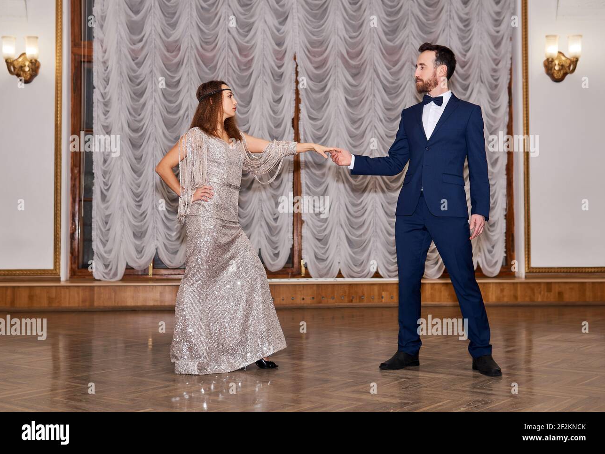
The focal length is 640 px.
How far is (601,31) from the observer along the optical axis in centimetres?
747

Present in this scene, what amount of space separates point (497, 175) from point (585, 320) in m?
2.21

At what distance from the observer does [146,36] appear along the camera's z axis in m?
7.07

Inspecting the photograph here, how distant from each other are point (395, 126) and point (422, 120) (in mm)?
3836

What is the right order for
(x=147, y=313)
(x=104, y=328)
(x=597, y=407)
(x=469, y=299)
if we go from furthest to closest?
(x=147, y=313) → (x=104, y=328) → (x=469, y=299) → (x=597, y=407)

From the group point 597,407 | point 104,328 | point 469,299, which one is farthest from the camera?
point 104,328

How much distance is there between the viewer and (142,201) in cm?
703

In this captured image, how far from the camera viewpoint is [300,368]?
360 centimetres

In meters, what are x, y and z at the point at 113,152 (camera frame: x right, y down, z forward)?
(-2.07, -0.82, 6.99)

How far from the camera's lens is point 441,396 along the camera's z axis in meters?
2.83

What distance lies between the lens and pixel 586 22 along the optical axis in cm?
746

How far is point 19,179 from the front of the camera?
22.9ft

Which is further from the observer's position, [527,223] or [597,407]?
[527,223]

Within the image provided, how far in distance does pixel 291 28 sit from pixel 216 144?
4.03 metres

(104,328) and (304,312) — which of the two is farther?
(304,312)

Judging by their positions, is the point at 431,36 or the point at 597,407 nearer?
the point at 597,407

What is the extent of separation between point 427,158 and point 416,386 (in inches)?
47.3

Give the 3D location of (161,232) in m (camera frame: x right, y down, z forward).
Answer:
(-1.55, 0.06, 7.03)

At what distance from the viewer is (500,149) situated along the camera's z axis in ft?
24.4

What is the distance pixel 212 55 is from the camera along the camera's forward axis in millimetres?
7174

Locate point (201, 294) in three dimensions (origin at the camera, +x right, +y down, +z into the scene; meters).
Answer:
(-0.56, 0.38, 3.57)

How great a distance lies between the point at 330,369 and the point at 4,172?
16.4 feet

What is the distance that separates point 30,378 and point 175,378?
739mm
